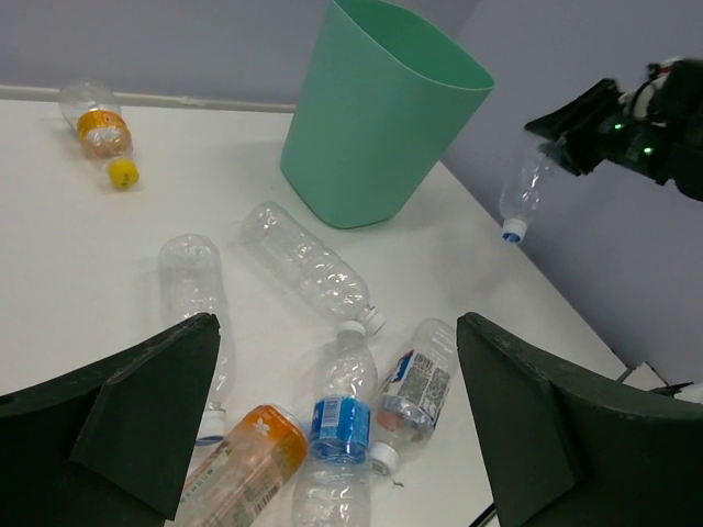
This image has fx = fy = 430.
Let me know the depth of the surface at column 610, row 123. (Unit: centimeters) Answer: It's about 52.9cm away.
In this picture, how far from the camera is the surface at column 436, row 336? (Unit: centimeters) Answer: Roughly 51.0cm from the viewpoint.
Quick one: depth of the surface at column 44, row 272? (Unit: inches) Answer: The depth is 16.5in.
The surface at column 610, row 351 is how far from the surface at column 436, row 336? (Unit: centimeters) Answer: Around 44.2cm.
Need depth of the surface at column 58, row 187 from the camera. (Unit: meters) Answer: I'd estimate 0.492m.
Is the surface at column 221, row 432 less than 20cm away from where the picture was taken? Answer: No
